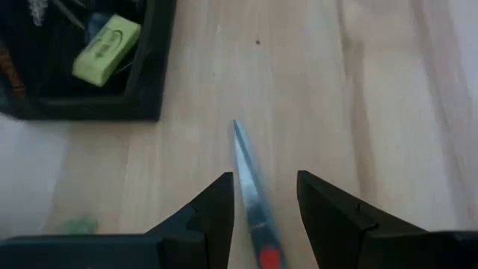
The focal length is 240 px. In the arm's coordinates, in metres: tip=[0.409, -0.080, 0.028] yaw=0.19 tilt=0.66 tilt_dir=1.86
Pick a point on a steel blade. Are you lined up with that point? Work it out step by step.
Steel blade: at (249, 175)
Spot straight below the gripper: (262, 186)
Gap right in the image ≈ -0.008 m
Gap up in the image ≈ 0.007 m
Image right, in the arm's axes = (cos(yaw), sin(yaw)) = (cos(0.19), sin(0.19)) = (0.982, 0.189)
Image up, in the arm's axes = (-sin(yaw), cos(yaw)) = (-0.189, 0.982)
Move = gap right * image right + gap up * image up = -0.008 * (0.982, 0.189) + 0.007 * (-0.189, 0.982) = (-0.009, 0.005) m
Target = tip + move = (0.409, -0.080) + (-0.009, 0.005) = (0.400, -0.075) m
Distance to move = sqrt((-0.009)^2 + 0.005^2) = 0.010 m
Lined up (within 0.02 m)? 0.010 < 0.02, so yes
